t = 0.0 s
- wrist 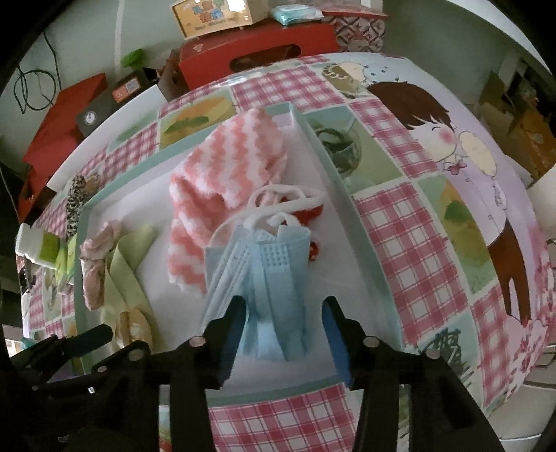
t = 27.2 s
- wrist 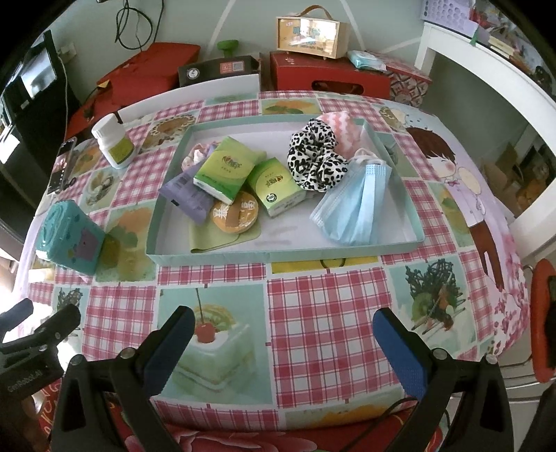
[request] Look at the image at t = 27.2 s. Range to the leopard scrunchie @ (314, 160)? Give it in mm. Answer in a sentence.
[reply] From the lens, the leopard scrunchie @ (314, 160) is about 214 millimetres away.
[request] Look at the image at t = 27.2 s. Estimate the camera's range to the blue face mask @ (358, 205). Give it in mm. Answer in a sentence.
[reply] The blue face mask @ (358, 205) has a depth from the camera of 202 millimetres.
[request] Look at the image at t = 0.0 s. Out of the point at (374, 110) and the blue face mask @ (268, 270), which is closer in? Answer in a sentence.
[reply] Of the point at (374, 110) and the blue face mask @ (268, 270), nearest the camera position is the blue face mask @ (268, 270).
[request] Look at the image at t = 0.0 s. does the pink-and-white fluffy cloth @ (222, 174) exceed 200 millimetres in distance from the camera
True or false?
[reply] false
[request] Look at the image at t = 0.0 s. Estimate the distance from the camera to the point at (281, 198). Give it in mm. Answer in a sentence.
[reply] The range from the camera to the point at (281, 198) is 130 millimetres.
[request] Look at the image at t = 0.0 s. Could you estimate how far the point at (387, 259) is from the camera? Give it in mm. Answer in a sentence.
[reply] Along the camera's viewing axis, the point at (387, 259) is 149 millimetres out.
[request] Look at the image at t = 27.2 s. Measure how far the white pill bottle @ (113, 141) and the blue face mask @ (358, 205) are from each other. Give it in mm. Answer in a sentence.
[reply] A straight line from the white pill bottle @ (113, 141) to the blue face mask @ (358, 205) would be 384 millimetres long.
